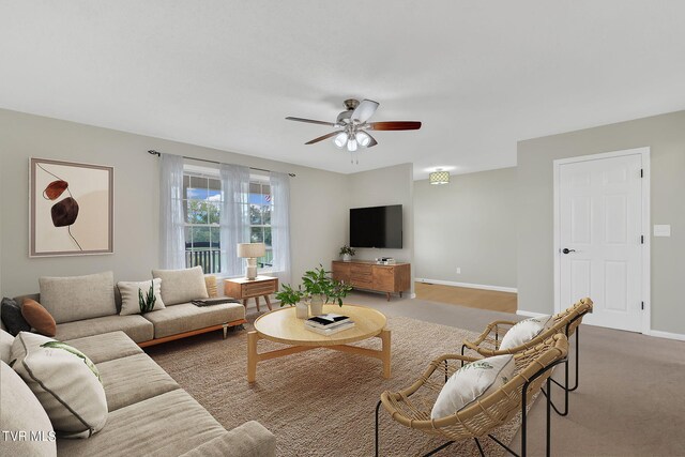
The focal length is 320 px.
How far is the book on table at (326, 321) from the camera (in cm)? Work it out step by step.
Endpoints: (305, 323), (350, 320)
True size: about 38.2 cm
Apparent size = sqrt((350 - 305)^2 + (323 - 320)^2) = 45 px
Distance from the camera = focal length * true size / apparent size = 320 * 38.2 / 45 = 271.6 cm
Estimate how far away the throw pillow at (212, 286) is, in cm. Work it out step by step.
Endpoints: (210, 274), (211, 297)
True size: about 31.6 cm
Apparent size = sqrt((211 - 210)^2 + (297 - 274)^2) = 23 px
Distance from the camera = focal length * true size / apparent size = 320 * 31.6 / 23 = 439.7 cm
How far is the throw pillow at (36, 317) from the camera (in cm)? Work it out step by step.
Endpoints: (22, 299), (54, 336)
True size: about 40.6 cm
Apparent size = sqrt((54 - 22)^2 + (336 - 299)^2) = 49 px
Distance from the camera = focal length * true size / apparent size = 320 * 40.6 / 49 = 265.1 cm
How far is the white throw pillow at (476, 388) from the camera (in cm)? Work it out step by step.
Endpoints: (430, 412), (515, 363)
True size: about 42.0 cm
Apparent size = sqrt((515 - 430)^2 + (412 - 363)^2) = 98 px
Distance from the camera = focal length * true size / apparent size = 320 * 42.0 / 98 = 137.1 cm
